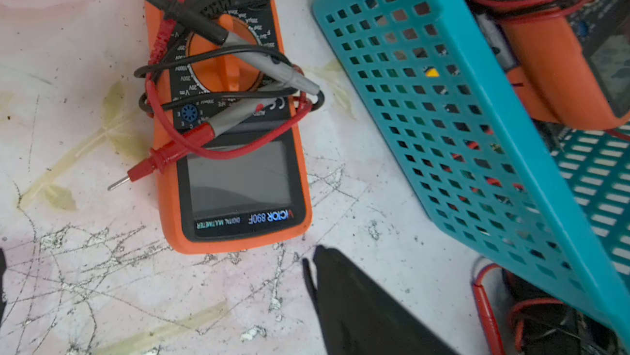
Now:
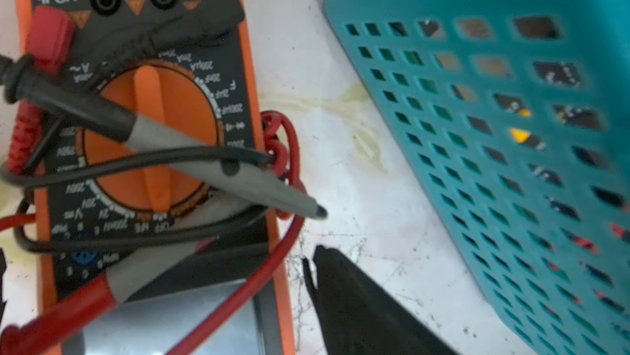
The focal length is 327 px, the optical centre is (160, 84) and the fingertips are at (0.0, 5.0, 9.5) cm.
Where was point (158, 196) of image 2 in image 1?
[232, 83]
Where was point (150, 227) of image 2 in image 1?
[226, 104]
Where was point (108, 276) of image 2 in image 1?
[209, 121]
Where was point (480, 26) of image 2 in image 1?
out of view
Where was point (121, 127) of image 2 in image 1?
[220, 35]
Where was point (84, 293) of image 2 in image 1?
[193, 132]
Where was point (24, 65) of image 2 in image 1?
[173, 0]
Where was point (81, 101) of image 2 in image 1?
[201, 19]
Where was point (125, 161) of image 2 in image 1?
[222, 50]
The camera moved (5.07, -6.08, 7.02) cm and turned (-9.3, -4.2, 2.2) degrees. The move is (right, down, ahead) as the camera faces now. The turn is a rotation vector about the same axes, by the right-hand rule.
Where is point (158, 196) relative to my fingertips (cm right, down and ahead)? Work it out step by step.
Match in image 1: (232, 83)
Lens distortion: small
With the camera's turn undone = (232, 83) rotated by (9.3, 4.2, -2.2) degrees = (258, 26)
Disparity in y = 26 − 196 = -170 px
Pixels from centre = 26 − 84 = -58 px
Depth = (focal length × move down − pixels from centre × move ahead) / disparity = (327 × (-6.08) − (-58) × 7.02) / (-170) = (-1988.16 − (-407.16)) / (-170) = -1581 / (-170) = 9.3 cm
Right of the camera ≈ -0.1 cm
Down from the camera ≈ 3.0 cm
Offset = (right, down, depth) − fingertips = (-0.1, 3.0, 9.3) − (0.0, 5.0, 9.5) = (-0.1, -2.0, -0.2) cm
Between the fingers? no
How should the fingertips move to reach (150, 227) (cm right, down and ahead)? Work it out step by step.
Match in image 1: (226, 104)
Lens distortion: small
With the camera's turn undone = (226, 104) rotated by (9.3, 4.2, -2.2) degrees = (251, 48)
Disparity in y = 48 − 227 = -179 px
Pixels from centre = 48 − 84 = -36 px
Depth = (focal length × move down − pixels from centre × move ahead) / disparity = (327 × (-6.08) − (-36) × 7.02) / (-179) = (-1988.16 − (-252.72)) / (-179) = -1735.44 / (-179) = 9.7 cm
Right of the camera ≈ -0.3 cm
Down from the camera ≈ 4.0 cm
Offset = (right, down, depth) − fingertips = (-0.3, 4.0, 9.7) − (0.0, 5.0, 9.5) = (-0.3, -1.0, 0.2) cm
Between the fingers? maybe
